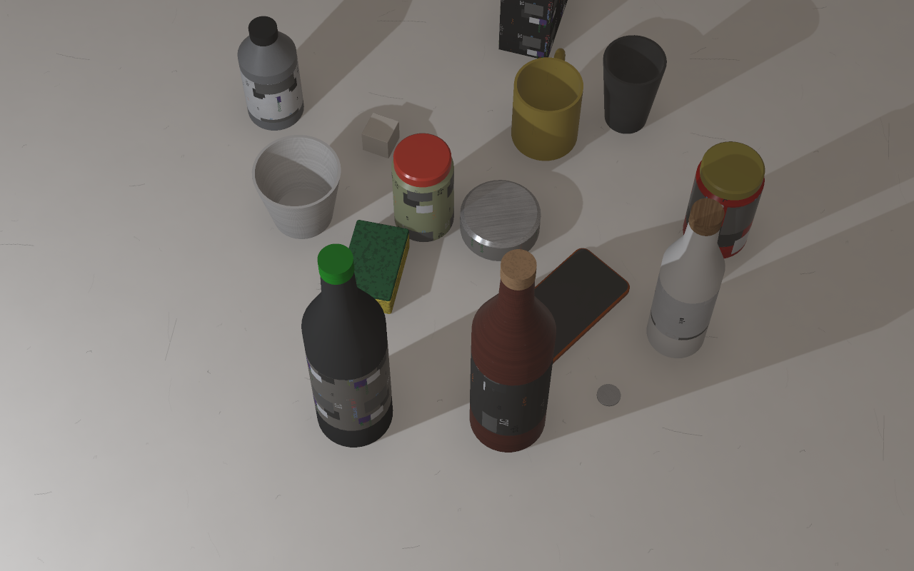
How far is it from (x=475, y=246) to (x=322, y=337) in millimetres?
312

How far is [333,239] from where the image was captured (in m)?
1.650

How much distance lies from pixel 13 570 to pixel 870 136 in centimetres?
101.2

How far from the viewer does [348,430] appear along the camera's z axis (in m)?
1.497

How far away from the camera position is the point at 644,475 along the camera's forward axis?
59.72 inches

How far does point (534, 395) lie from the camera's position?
1.431m

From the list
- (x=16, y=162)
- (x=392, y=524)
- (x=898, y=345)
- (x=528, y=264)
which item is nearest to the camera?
(x=528, y=264)

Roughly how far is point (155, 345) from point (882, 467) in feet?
2.427

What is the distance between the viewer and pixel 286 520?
1.493 m

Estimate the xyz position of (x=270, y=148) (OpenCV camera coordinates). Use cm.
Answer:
(-19.4, -14.3, 161.5)

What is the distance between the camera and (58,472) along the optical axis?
1517mm

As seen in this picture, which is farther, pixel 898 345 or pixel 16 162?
pixel 16 162

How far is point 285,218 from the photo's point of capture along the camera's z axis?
63.09 inches

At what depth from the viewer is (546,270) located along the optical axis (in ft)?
5.355

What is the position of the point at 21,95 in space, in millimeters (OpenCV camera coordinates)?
(-491, -213, 1743)

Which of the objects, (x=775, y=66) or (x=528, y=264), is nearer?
(x=528, y=264)

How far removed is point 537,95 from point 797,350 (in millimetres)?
401
